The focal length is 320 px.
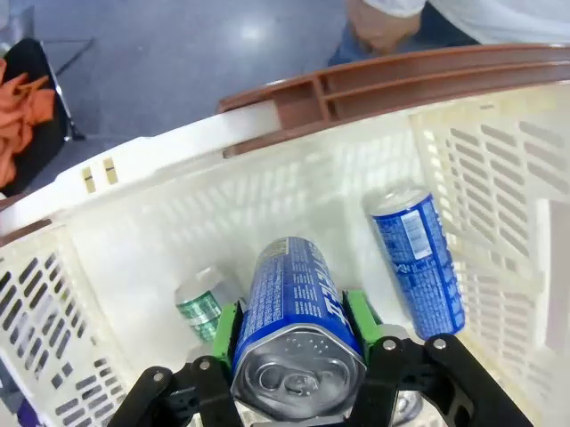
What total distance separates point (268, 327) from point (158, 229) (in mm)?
187

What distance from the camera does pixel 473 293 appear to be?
0.252m

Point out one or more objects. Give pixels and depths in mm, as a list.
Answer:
- green can [203, 307]: 231 mm
- basket wall [161, 231]: 264 mm

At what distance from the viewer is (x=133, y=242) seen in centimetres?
26.3

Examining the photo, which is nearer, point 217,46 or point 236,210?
point 236,210

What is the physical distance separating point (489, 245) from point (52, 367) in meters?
0.358

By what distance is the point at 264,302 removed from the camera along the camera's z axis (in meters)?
0.129

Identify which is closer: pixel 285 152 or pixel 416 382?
pixel 416 382

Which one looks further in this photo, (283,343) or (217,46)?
(217,46)

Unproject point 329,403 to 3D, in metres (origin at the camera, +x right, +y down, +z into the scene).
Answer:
(0.017, 0.063, 0.099)

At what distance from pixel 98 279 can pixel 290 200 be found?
0.192 m

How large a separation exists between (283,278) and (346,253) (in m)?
0.140

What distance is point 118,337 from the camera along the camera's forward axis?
277mm

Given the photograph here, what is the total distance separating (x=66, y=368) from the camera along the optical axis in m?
0.208

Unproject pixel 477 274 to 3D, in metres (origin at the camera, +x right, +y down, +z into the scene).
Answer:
(0.169, 0.046, 0.238)

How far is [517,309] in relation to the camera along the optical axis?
18.7cm

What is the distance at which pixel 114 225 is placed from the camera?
0.258m

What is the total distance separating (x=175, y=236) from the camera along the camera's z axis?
266 millimetres
